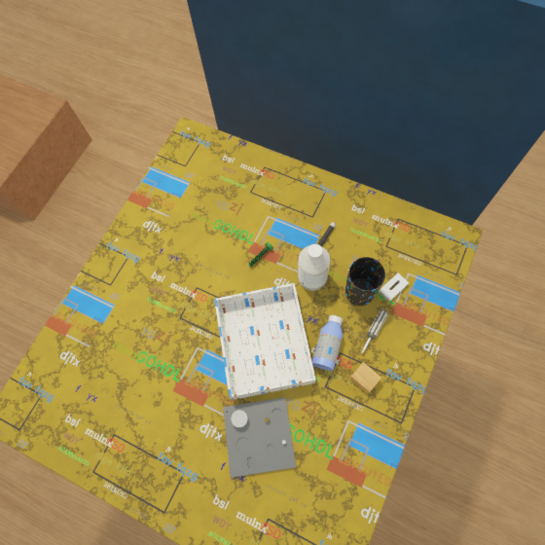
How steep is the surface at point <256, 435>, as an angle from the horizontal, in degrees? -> 0
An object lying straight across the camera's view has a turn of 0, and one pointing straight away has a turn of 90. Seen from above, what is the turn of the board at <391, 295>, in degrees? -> 42
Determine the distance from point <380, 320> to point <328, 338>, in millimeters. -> 133
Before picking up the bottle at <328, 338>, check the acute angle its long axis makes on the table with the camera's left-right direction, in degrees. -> 72
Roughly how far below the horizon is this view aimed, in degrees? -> 69
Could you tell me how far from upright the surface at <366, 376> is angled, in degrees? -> 90
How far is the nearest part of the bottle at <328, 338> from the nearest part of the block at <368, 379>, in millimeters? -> 40
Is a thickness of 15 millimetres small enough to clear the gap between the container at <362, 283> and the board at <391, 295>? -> No.
